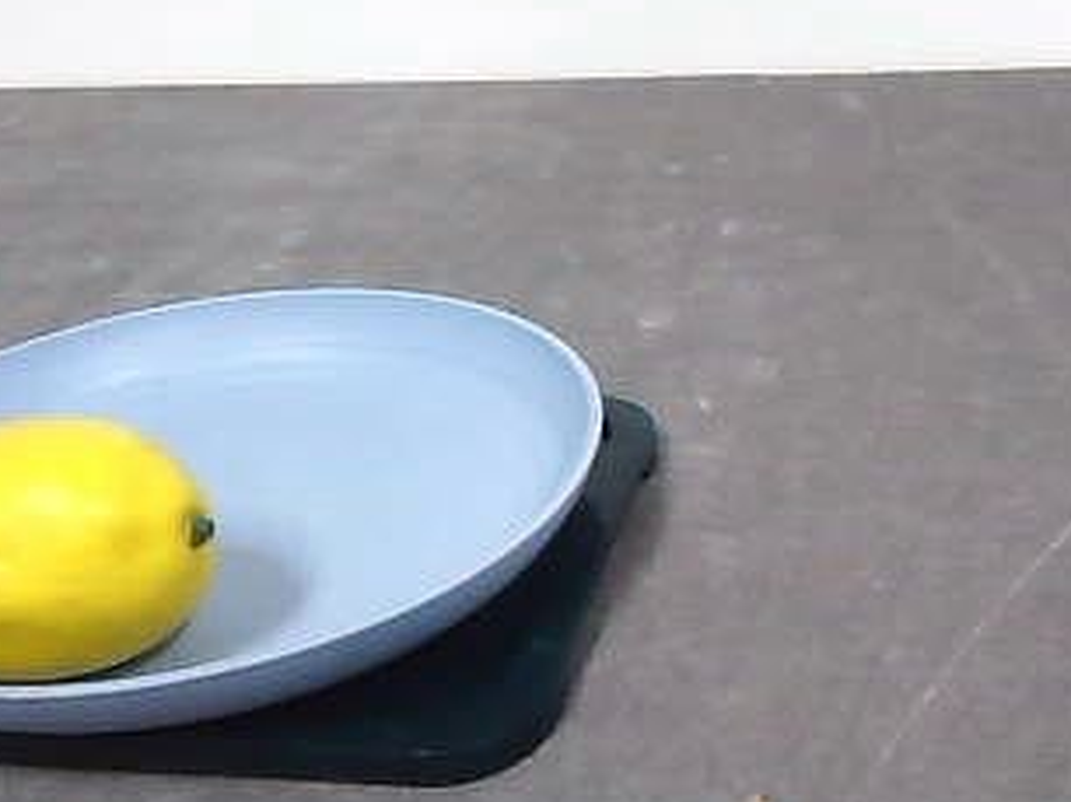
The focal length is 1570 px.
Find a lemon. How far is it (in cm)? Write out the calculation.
Location: (36, 551)
Edge pixels: (33, 418), (33, 681)
Span in the image = 681 - 418 = 263 px
True span ≈ 5.6 cm
Distance = focal length * true span / span in the image = 1570 * 5.6 / 263 = 33.4 cm
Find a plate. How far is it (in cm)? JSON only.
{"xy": [393, 446], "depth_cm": 42.7}
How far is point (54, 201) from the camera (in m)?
0.645
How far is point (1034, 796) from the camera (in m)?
0.318
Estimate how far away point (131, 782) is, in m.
0.339
